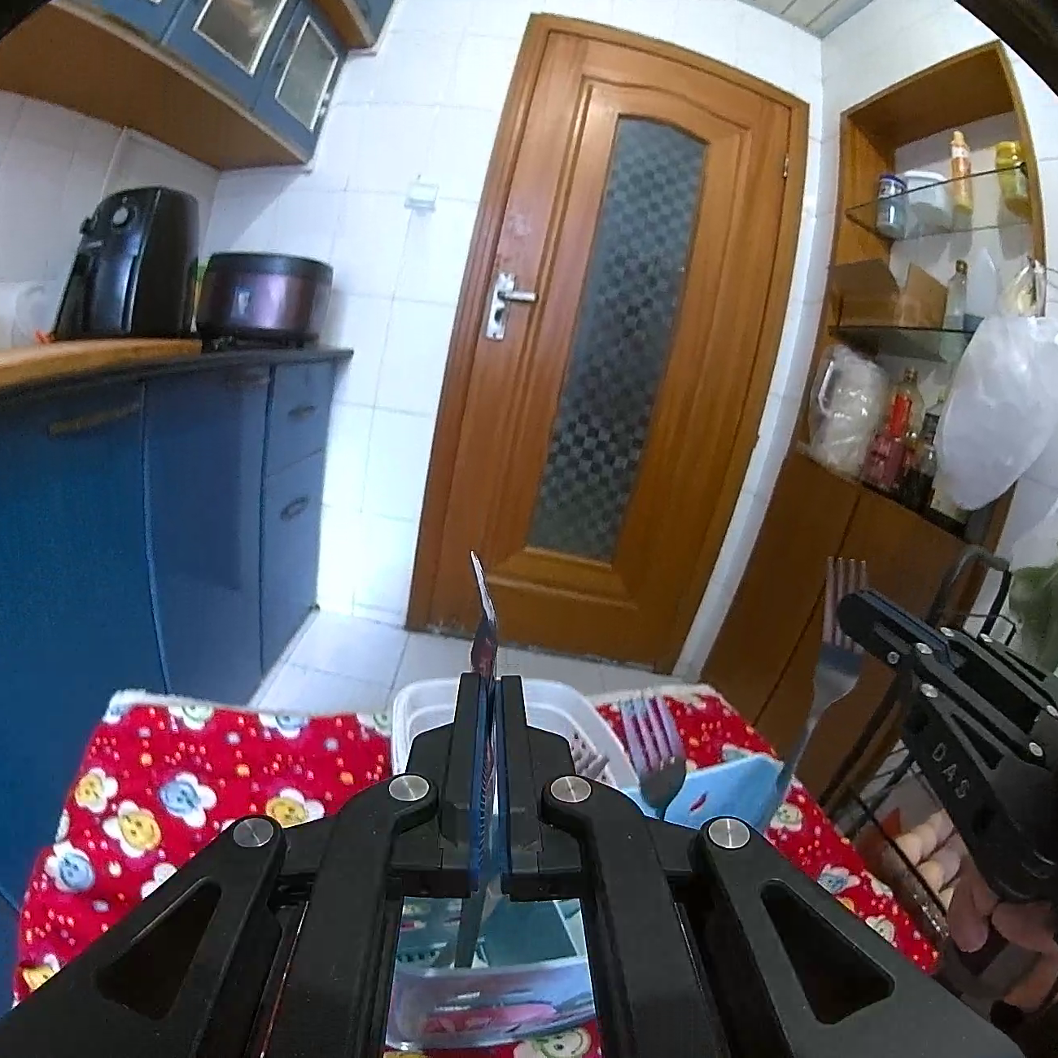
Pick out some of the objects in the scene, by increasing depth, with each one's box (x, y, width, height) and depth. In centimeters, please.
- blue plastic basket: [623, 754, 157, 77]; 20.8 cm
- white plastic basket: [391, 679, 245, 109]; 32.5 cm
- black air fryer: [54, 187, 145, 153]; 53.9 cm
- rice cooker: [195, 252, 138, 92]; 86.5 cm
- wooden door: [411, 17, 396, 650]; 113.4 cm

